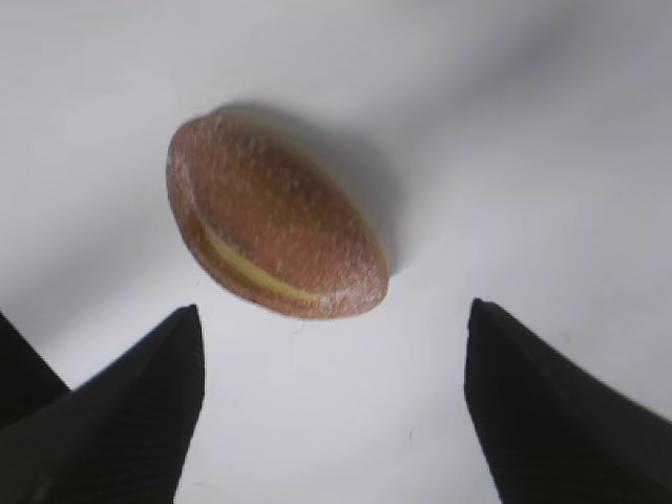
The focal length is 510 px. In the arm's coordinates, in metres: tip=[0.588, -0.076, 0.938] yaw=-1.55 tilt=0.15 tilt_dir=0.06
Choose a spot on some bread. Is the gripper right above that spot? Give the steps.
Bread: at (273, 221)
Going straight down, the gripper lands at: (331, 248)
Error right in the image ~ -0.021 m
Error up in the image ~ 0.011 m
Image right, in the arm's axes = (cos(yaw), sin(yaw)) = (cos(-1.55), sin(-1.55)) = (0.021, -1.000)
Image up, in the arm's axes = (-sin(yaw), cos(yaw)) = (1.000, 0.021)
Move = error right * image right + error up * image up = -0.021 * (0.021, -1.000) + 0.011 * (1.000, 0.021) = (0.011, 0.021) m
Target = tip + move = (0.588, -0.076) + (0.011, 0.021) = (0.599, -0.055) m
Distance to move = sqrt(0.011**2 + 0.021**2) = 0.024 m
Lined up (within 0.02 m)? 0.024 >= 0.02, so no
